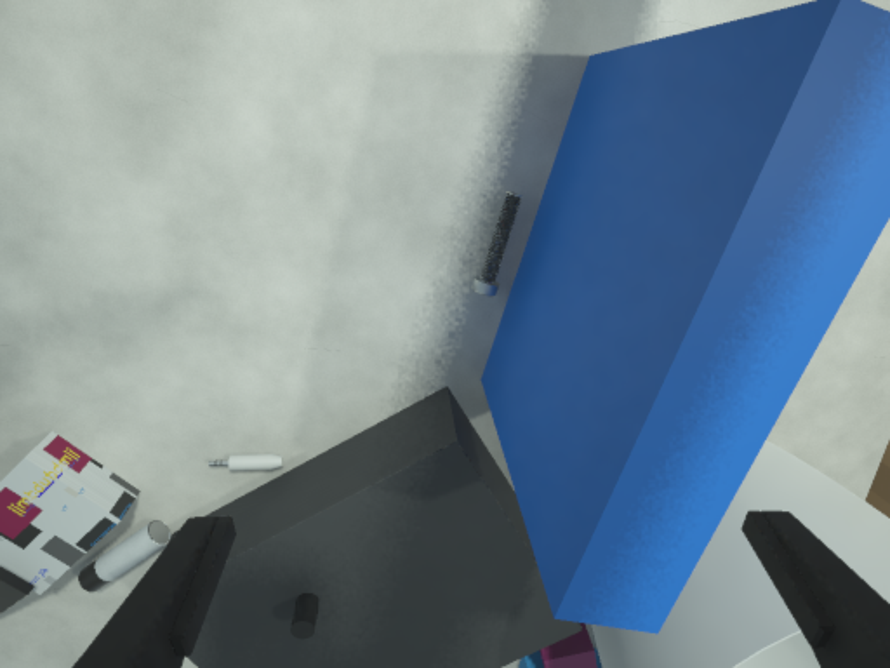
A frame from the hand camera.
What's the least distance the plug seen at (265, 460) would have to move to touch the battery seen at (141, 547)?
6.1 cm
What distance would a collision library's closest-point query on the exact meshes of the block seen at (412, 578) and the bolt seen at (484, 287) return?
6.9 cm
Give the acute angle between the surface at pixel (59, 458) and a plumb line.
0 degrees
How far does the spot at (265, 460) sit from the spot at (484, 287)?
18.2 cm
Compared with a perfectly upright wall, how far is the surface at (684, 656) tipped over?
1 degree
